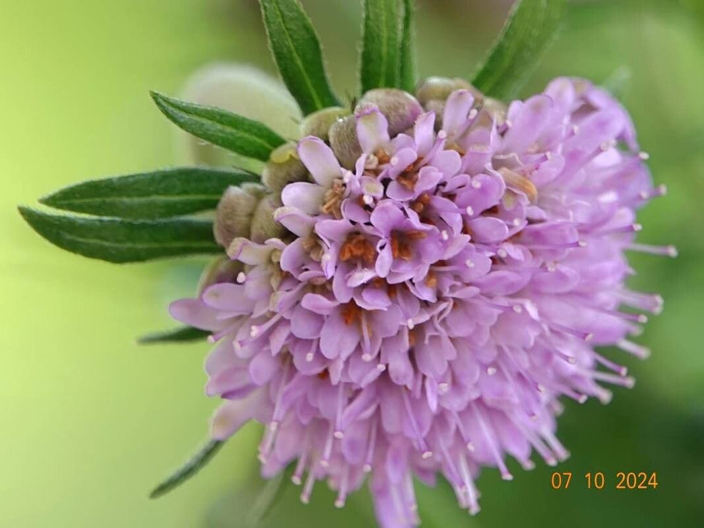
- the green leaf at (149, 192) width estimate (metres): 0.003
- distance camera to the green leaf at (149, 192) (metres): 0.076
